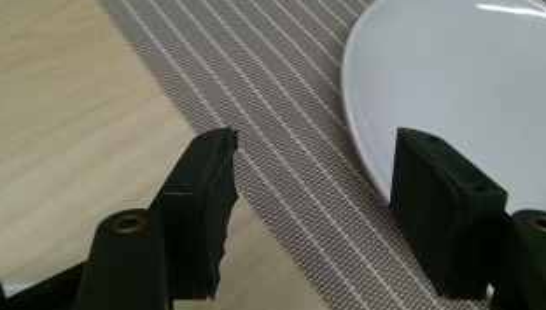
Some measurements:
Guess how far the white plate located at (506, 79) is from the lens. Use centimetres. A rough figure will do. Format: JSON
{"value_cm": 23}
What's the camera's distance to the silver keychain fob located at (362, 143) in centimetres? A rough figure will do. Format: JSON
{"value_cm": null}
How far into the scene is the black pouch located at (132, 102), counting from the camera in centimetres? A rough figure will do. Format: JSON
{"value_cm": null}
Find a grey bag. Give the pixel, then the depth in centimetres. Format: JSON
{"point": null, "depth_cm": null}
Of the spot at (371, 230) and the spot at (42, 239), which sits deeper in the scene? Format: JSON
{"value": "spot at (371, 230)"}
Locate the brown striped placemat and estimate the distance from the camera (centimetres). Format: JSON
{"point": [263, 35], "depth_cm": 21}
